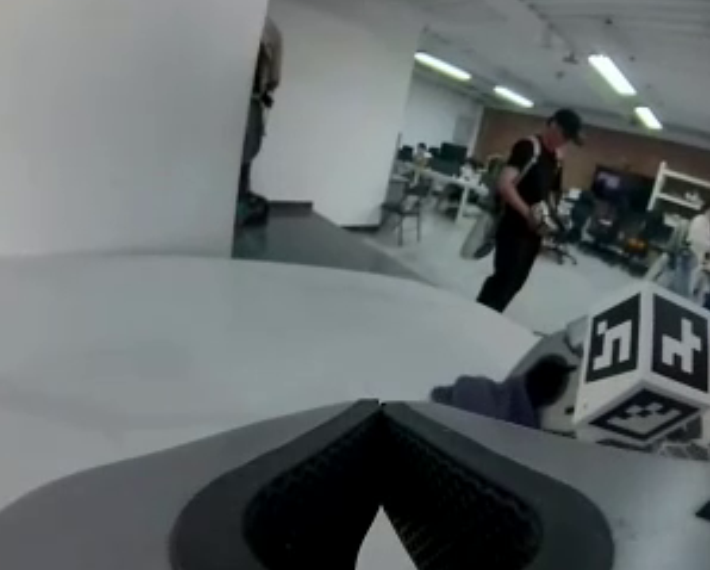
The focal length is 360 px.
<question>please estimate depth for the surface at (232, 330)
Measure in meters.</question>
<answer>0.407 meters</answer>
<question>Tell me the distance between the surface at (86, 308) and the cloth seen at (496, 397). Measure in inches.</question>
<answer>17.4 inches</answer>
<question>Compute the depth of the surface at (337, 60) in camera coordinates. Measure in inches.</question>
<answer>126.3 inches</answer>
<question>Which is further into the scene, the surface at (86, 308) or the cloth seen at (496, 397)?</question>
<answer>the surface at (86, 308)</answer>
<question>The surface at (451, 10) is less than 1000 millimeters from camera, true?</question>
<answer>no</answer>
